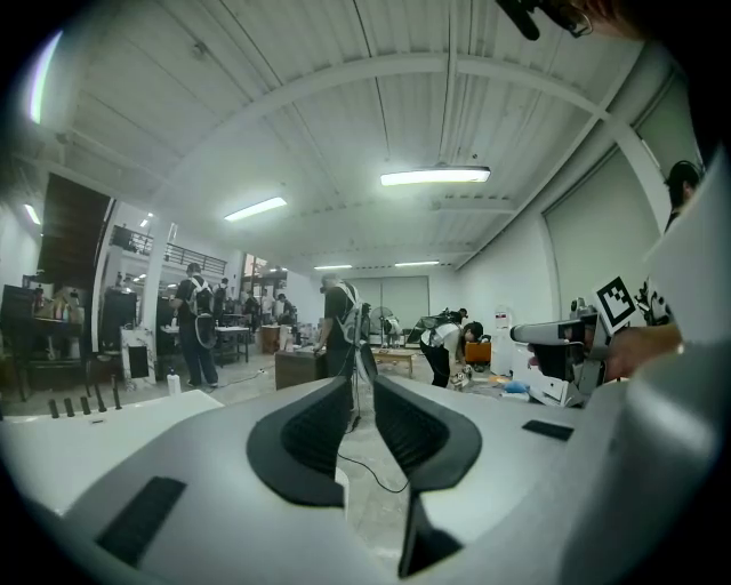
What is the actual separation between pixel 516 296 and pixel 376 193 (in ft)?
9.503

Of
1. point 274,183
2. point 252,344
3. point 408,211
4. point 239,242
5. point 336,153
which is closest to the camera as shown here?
point 336,153

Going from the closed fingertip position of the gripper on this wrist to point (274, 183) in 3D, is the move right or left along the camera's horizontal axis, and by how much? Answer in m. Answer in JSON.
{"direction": "left", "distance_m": 1.162}

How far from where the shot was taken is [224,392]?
5.790 ft

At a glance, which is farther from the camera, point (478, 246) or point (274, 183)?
point (478, 246)

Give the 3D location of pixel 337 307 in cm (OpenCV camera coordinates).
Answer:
(-20.7, 12.8, 147.6)

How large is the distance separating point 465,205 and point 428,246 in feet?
6.185

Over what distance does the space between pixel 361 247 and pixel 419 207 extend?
202.6 centimetres

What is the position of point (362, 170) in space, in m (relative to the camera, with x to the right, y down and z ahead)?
(0.015, -1.471, 1.811)

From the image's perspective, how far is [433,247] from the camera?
401.1 cm

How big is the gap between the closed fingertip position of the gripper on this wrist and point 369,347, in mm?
1669

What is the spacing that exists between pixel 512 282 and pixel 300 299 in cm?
480.9

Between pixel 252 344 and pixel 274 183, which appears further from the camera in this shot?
pixel 252 344

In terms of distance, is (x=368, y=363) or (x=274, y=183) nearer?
(x=368, y=363)

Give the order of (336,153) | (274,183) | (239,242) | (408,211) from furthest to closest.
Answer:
1. (239,242)
2. (408,211)
3. (274,183)
4. (336,153)

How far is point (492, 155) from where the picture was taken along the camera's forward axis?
1.328 m

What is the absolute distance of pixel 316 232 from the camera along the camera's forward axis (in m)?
3.407

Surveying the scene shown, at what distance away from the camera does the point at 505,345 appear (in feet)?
7.948

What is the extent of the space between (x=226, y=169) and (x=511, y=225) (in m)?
4.491

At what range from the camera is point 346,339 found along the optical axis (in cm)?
146.7

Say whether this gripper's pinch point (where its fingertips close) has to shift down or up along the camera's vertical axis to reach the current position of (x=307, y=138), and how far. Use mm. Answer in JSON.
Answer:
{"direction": "up", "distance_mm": 1590}

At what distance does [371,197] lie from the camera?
231.8cm

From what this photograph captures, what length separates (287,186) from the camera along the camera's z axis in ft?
6.631

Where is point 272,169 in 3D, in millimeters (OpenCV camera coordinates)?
(-1071, -1492, 1677)

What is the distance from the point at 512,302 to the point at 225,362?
575.9 cm

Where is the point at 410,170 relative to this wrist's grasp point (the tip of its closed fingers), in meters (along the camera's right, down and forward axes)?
(0.474, -1.255, 1.336)

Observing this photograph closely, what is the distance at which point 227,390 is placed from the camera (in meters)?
1.853
